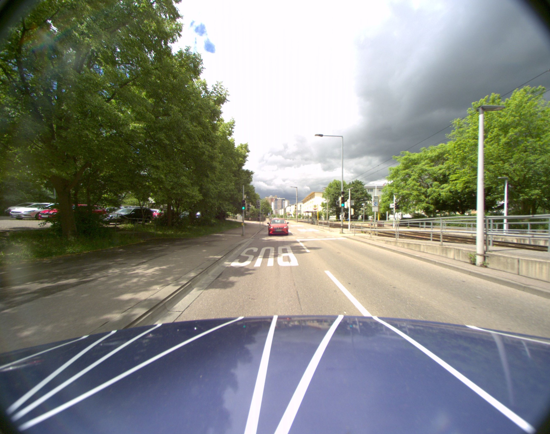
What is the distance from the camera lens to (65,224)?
28.1 feet

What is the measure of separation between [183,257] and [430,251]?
29.1ft

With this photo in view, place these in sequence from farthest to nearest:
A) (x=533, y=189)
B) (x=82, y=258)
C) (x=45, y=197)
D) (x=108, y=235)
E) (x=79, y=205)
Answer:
(x=45, y=197) → (x=533, y=189) → (x=108, y=235) → (x=79, y=205) → (x=82, y=258)

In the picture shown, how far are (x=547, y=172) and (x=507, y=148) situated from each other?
14.6ft

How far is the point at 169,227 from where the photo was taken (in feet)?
54.2

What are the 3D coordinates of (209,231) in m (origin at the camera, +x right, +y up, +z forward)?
(-6.41, -1.15, 18.46)

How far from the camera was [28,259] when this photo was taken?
6374mm

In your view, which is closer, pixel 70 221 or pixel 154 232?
pixel 70 221

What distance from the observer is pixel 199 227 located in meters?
21.7

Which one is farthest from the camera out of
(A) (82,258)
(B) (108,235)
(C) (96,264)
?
(B) (108,235)

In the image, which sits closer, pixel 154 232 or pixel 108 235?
pixel 108 235

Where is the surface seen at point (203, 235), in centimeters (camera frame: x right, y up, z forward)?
(-587, -136, 1564)

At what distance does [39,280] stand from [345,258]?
911 cm

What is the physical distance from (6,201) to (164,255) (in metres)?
25.2

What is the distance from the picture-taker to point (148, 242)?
1156 cm

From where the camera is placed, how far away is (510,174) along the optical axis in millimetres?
15242

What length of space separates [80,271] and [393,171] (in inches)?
1282

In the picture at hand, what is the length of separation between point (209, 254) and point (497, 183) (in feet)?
69.2

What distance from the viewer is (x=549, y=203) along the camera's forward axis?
1550cm

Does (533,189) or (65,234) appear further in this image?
(533,189)

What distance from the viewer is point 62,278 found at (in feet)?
15.9

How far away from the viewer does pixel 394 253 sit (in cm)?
801

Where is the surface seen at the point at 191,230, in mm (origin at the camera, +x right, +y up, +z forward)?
(-8421, -1080, 19160)
